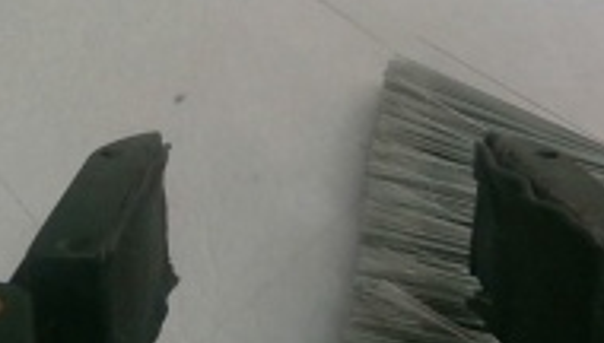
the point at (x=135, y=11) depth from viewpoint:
18.6 centimetres
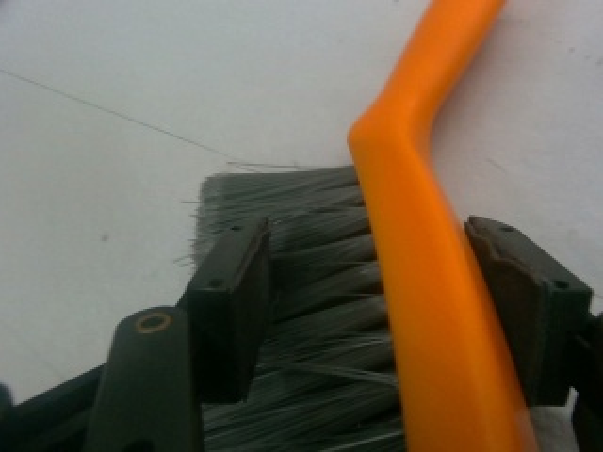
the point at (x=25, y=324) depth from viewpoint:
15.5 centimetres
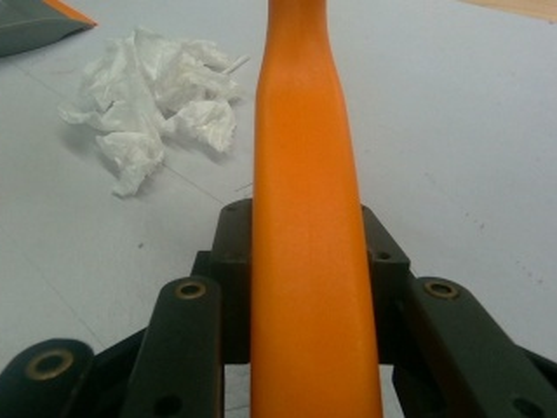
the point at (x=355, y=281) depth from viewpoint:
7.2 centimetres
